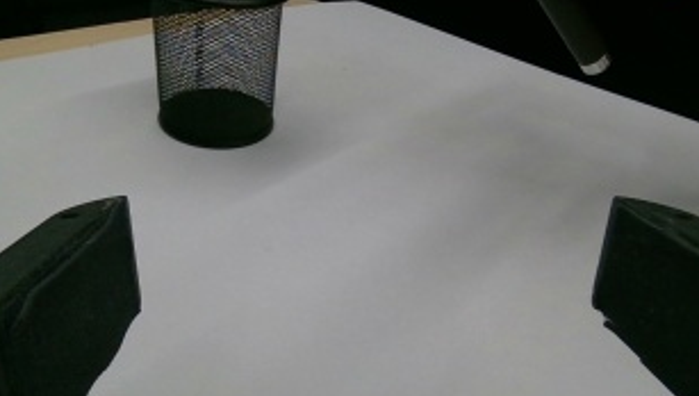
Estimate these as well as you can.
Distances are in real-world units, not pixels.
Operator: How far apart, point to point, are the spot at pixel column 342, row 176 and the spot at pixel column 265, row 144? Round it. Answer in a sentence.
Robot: The straight-line distance between the spot at pixel column 342, row 176 and the spot at pixel column 265, row 144 is 6 cm.
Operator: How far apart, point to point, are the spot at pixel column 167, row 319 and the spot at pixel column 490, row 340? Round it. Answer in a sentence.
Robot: The straight-line distance between the spot at pixel column 167, row 319 and the spot at pixel column 490, row 340 is 15 cm.
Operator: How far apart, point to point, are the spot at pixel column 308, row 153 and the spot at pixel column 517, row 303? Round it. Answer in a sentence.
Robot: The straight-line distance between the spot at pixel column 308, row 153 and the spot at pixel column 517, row 303 is 17 cm.
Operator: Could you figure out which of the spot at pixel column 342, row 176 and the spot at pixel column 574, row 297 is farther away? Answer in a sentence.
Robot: Between the spot at pixel column 574, row 297 and the spot at pixel column 342, row 176, the one that lies farther from the camera is the spot at pixel column 342, row 176.
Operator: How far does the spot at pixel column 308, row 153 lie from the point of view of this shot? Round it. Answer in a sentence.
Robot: The spot at pixel column 308, row 153 sits 35 cm from the camera.
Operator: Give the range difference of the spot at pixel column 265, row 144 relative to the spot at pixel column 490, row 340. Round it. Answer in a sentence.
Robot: The additional distance from the camera to the spot at pixel column 265, row 144, beyond the spot at pixel column 490, row 340, is 11 cm.
